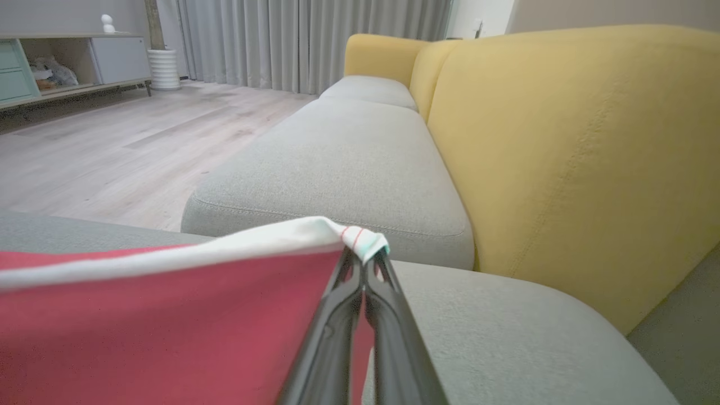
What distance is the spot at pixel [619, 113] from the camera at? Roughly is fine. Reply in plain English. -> From the look of it, the spot at pixel [619, 113] is 1 foot from the camera.
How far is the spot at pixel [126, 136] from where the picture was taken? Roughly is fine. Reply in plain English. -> The range from the camera to the spot at pixel [126, 136] is 5 feet.
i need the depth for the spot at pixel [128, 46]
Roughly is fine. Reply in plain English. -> From the lens, the spot at pixel [128, 46] is about 7 feet away.
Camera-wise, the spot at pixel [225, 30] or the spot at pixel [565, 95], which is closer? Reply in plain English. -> Looking at the spot at pixel [225, 30] and the spot at pixel [565, 95], the camera sits closer to the spot at pixel [565, 95].
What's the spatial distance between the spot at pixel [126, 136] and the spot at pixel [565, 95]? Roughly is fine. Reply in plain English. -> Going straight from the spot at pixel [126, 136] to the spot at pixel [565, 95] covers 7 feet.
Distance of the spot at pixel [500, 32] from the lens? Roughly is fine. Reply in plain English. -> The spot at pixel [500, 32] is at a depth of 5 feet.
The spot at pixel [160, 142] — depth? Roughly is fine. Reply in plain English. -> The spot at pixel [160, 142] is at a depth of 5 feet.
